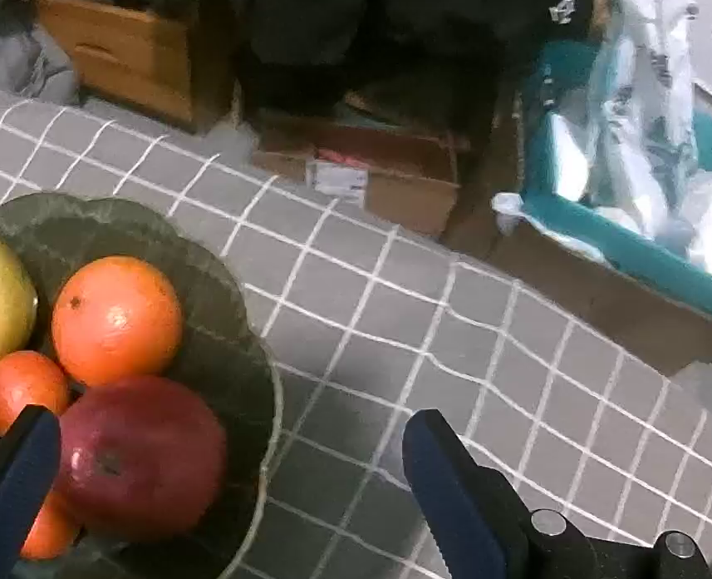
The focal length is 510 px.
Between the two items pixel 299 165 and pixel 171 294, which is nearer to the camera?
pixel 171 294

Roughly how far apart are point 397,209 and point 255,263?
0.41 m

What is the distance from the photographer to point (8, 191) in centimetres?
27.9

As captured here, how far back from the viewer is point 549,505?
24.6cm

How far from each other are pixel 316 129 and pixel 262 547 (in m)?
0.60

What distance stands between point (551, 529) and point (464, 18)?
1.660ft

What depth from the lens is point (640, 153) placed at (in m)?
0.44

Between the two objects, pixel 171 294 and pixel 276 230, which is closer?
pixel 171 294

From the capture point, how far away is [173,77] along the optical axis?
70.2 cm

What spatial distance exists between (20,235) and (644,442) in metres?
0.39

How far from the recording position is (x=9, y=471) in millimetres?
73

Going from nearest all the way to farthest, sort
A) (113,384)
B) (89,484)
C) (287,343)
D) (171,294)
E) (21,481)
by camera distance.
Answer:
(21,481) < (89,484) < (113,384) < (171,294) < (287,343)

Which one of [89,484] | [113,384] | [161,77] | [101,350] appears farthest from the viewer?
[161,77]

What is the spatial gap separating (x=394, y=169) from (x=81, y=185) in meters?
0.47

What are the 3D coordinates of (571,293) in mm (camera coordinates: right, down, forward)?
(212, 4, 470)

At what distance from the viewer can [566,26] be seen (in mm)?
475

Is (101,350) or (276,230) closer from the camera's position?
(101,350)

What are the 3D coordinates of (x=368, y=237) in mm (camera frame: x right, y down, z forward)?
(7, -29, 292)

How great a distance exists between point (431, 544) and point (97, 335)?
179 millimetres

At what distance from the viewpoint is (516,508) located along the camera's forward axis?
0.08 meters

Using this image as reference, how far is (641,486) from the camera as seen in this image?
0.865ft

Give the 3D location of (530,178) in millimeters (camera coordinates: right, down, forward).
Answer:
(160, -96, 436)

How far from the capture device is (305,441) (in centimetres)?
23.3
